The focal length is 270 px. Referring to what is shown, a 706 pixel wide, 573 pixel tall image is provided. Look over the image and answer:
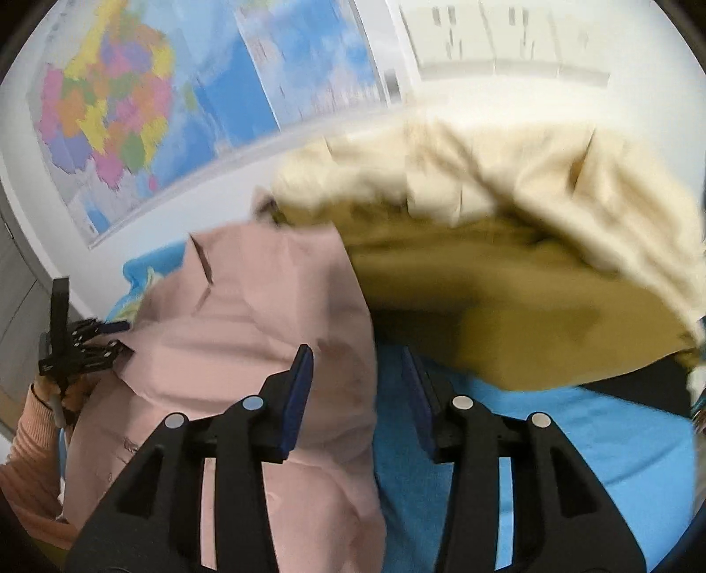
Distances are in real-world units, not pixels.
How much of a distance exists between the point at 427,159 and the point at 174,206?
0.476 m

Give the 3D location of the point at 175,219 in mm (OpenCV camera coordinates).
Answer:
(-359, -135, 448)

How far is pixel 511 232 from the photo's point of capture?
0.164 metres

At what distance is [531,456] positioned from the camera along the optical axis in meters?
0.050

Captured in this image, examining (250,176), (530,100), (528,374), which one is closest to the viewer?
(528,374)

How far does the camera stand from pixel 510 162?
14.6cm

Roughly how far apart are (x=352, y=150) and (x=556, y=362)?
0.226 metres

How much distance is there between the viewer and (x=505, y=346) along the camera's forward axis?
6.04 inches

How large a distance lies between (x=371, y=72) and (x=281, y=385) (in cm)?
30.7

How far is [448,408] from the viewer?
0.234 feet

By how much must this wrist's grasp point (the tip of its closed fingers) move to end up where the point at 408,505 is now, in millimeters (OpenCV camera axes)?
(40, 127, 22)

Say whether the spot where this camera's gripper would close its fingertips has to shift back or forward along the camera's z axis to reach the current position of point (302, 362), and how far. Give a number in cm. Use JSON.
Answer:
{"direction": "back", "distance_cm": 3.0}

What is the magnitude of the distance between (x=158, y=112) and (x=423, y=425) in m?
0.495

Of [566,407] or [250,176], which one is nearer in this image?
[566,407]

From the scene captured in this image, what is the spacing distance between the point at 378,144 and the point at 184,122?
312 mm

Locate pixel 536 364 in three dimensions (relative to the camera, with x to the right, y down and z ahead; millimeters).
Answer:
(119, 51, 143)

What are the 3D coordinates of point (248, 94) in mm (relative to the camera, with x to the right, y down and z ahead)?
(-133, -242, 260)

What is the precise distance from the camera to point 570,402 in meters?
0.152

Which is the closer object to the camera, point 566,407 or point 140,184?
point 566,407

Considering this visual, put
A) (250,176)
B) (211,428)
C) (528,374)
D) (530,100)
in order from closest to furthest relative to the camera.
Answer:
(211,428) < (528,374) < (530,100) < (250,176)

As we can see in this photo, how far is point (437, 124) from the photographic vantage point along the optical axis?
0.561ft

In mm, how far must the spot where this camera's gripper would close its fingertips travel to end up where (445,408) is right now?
62

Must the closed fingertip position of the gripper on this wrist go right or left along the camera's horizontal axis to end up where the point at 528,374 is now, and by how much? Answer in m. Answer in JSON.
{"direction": "right", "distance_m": 0.116}

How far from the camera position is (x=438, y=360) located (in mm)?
193

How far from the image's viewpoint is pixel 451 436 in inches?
2.53

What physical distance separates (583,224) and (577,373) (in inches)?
3.79

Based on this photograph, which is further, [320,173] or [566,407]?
[320,173]
